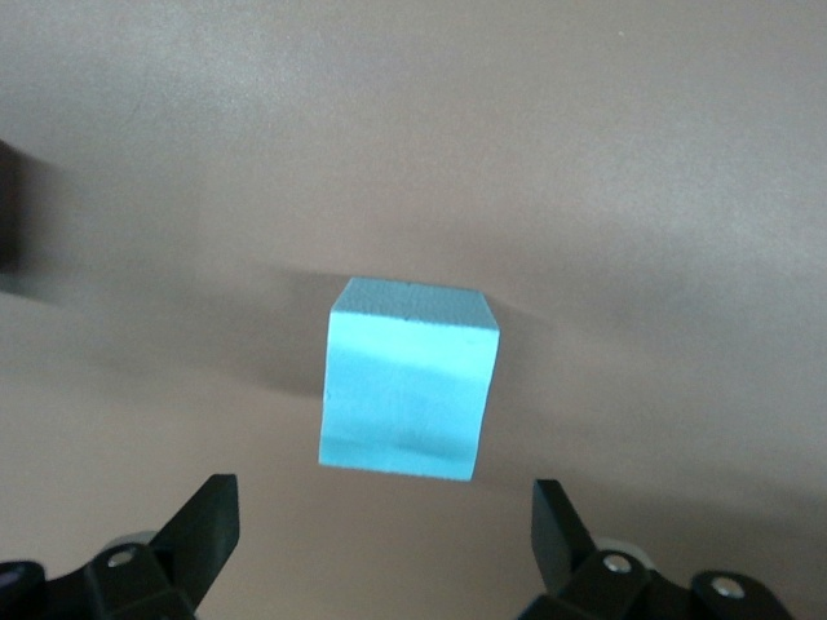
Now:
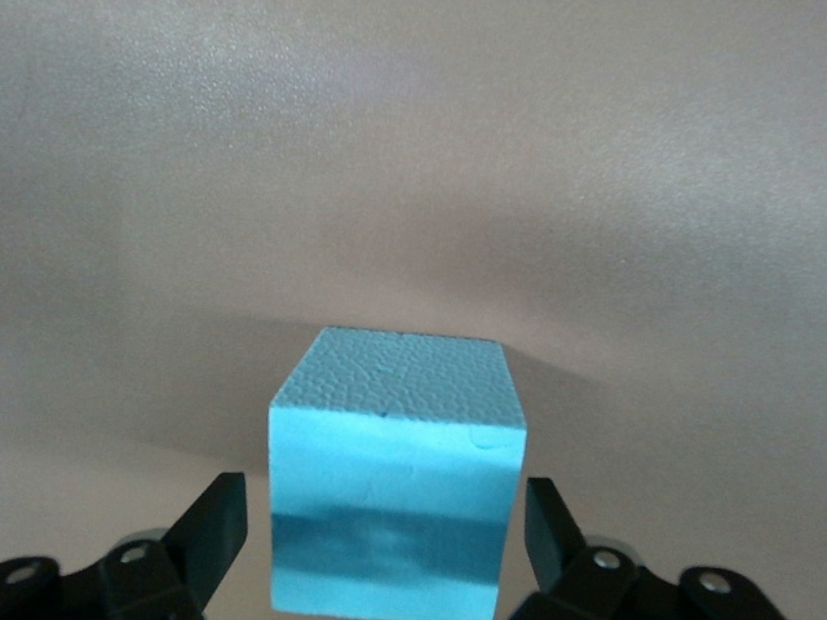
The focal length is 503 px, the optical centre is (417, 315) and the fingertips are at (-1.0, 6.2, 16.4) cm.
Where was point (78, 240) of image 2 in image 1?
[168, 205]
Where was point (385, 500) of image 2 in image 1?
[403, 380]
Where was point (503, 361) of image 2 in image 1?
[484, 301]
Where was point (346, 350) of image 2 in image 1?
[373, 289]
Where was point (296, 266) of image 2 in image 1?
[334, 231]
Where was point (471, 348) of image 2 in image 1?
[460, 293]
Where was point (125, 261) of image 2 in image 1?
[203, 222]
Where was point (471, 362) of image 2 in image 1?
[461, 299]
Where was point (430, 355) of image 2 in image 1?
[432, 295]
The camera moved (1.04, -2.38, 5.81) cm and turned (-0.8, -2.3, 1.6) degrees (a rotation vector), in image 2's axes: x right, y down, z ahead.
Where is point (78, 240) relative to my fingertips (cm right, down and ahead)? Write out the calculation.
Same point in image 1: (168, 205)
Lens distortion: small
With the camera's turn undone = (168, 205) rotated by (0.8, 2.3, -1.6) degrees = (189, 206)
Shift in x = 189 - 78 = 111 px
Pixels from centre = 189 - 417 = -228 px
Depth = (focal length * move right - pixels from centre * move ahead) / shift = (503 * 1.04 - (-228) * 5.81) / 111 = (523.12 - (-1324.68)) / 111 = 1847.8 / 111 = 16.6 cm
Right of the camera = (x - centre x) * depth / focal length = (78 - 417) * 16.6 / 503 = -11.2 cm
Down from the camera = (y - centre y) * depth / focal length = (240 - 315) * 16.6 / 503 = -2.5 cm
From the fingertips = (right, down, depth) - fingertips = (-11.2, -2.5, 16.6) - (-1.0, 6.2, 16.4) = (-10.2, -8.7, 0.2) cm
Is that point where the fingertips would close? no
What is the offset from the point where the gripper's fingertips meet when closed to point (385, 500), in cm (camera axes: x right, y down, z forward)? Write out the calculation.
Same point in image 1: (403, 380)
Lens distortion: small
With the camera's turn undone = (403, 380) rotated by (0.8, 2.3, -1.6) degrees = (425, 373)
Shift in y = 373 - 500 = -127 px
Pixels from centre = 373 - 315 = 58 px
Depth = (focal length * move down - pixels from centre * move ahead) / shift = (503 * (-2.38) - 58 * 5.81) / (-127) = (-1197.14 - 336.98) / (-127) = -1534.12 / (-127) = 12.1 cm
Right of the camera = (x - centre x) * depth / focal length = (385 - 417) * 12.1 / 503 = -0.8 cm
Down from the camera = (y - centre y) * depth / focal length = (500 - 315) * 12.1 / 503 = 4.5 cm
From the fingertips = (right, down, depth) - fingertips = (-0.8, 4.5, 12.1) - (-1.0, 6.2, 16.4) = (0.2, -1.7, -4.3) cm
Is that point where the fingertips would close? no
